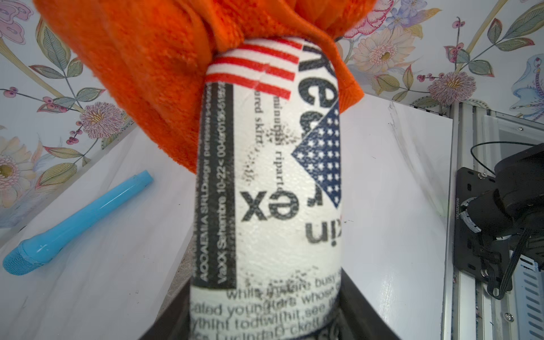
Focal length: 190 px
**Question:** How far back from the lens is the eyeglass case @ column 271, row 182?
Options: 3 centimeters | 6 centimeters
**Answer:** 6 centimeters

**Question:** I'm checking: the blue tube @ column 79, row 217 further than 52 centimeters from the camera?
Options: Yes | No
**Answer:** No

**Question:** Is the orange fluffy cloth @ column 153, row 73 less than 3 centimeters away from where the picture was taken?
Options: No | Yes
**Answer:** No

**Question:** Could you estimate how far the surface at column 283, row 124 is from the camera?
Options: 15 centimeters | 7 centimeters
**Answer:** 7 centimeters

**Question:** How far is the surface at column 482, row 127 from where the picture was taken?
Options: 66 centimeters | 45 centimeters
**Answer:** 45 centimeters

